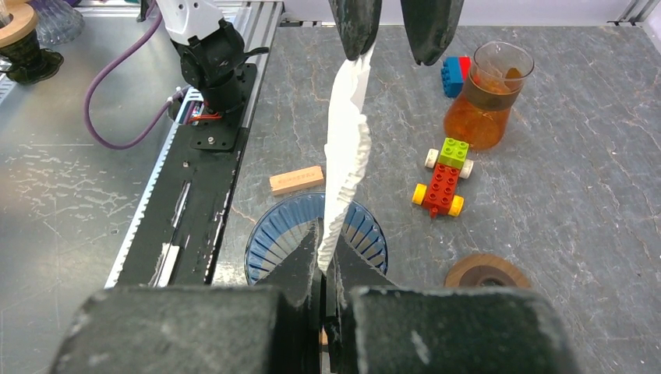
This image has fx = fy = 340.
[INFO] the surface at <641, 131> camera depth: 19.9 inches.
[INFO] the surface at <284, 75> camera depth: 24.0 inches.
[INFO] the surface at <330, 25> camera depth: 27.6 inches.
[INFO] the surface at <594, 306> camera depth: 15.0 inches.
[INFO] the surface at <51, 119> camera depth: 22.7 inches.
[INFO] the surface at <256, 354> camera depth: 1.2 inches.
